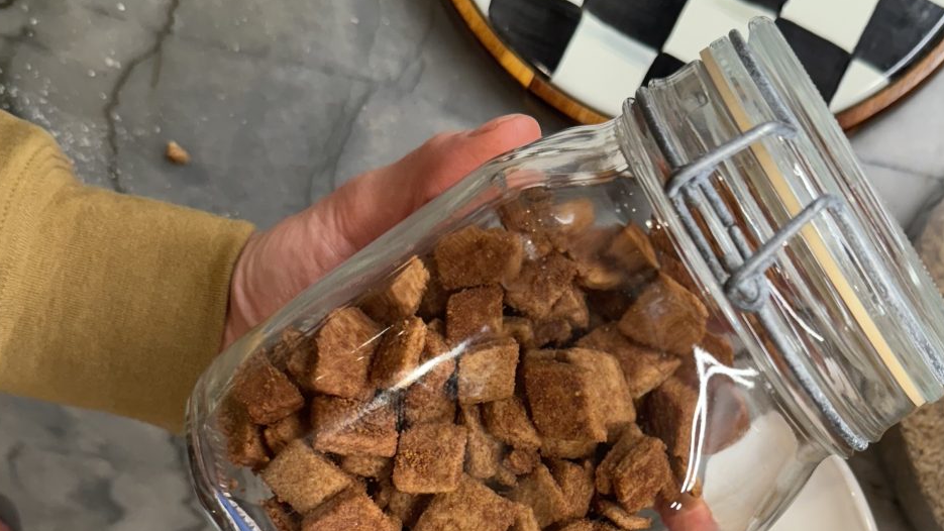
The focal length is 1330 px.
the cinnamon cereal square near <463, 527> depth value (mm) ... 315
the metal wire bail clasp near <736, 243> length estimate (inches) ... 3.7
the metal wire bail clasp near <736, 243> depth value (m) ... 0.307
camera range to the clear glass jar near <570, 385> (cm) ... 30.8
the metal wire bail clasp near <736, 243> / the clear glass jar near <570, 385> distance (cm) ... 5.0
